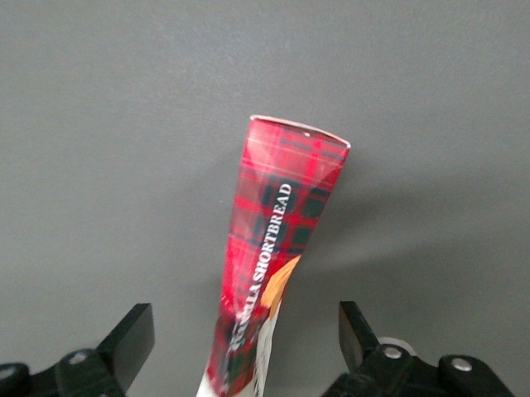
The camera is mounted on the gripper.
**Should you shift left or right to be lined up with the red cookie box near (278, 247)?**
right

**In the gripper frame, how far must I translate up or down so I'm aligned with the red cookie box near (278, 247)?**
up 1.6 inches

